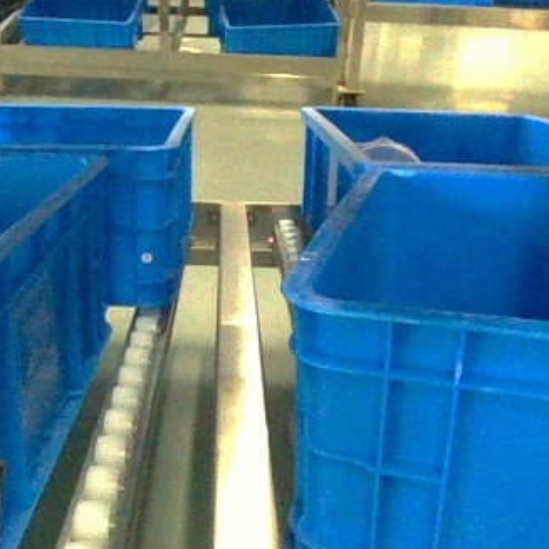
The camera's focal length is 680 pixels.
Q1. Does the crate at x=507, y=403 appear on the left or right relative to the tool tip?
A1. right

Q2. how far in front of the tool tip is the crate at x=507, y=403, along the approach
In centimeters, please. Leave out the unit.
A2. 13.7

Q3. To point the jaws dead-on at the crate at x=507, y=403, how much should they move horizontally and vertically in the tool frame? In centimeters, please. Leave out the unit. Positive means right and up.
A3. 10.6, -9.6

